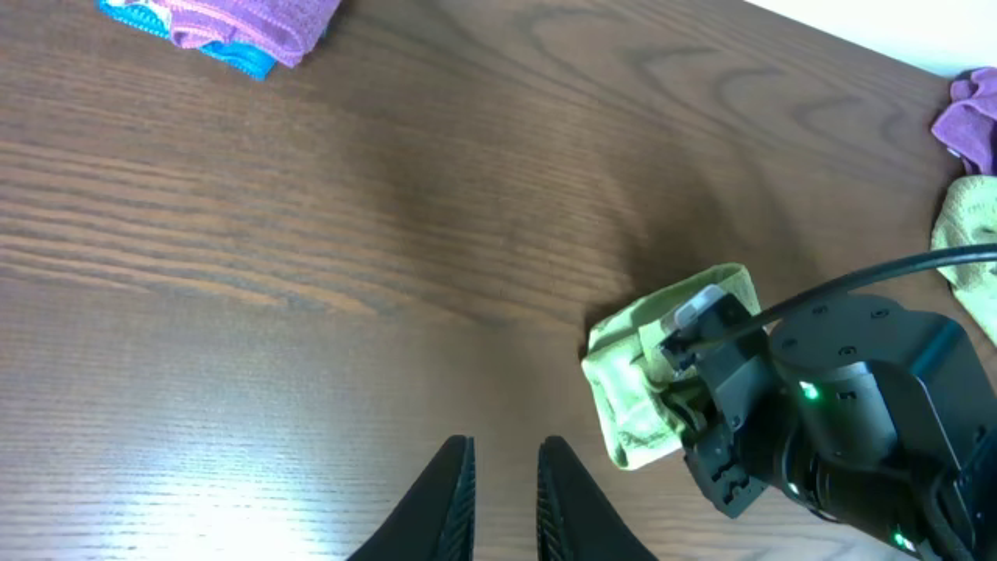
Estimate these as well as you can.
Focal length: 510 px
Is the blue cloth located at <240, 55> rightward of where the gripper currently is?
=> no
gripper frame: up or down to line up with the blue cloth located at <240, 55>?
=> up
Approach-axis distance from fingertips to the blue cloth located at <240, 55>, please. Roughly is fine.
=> about 29cm
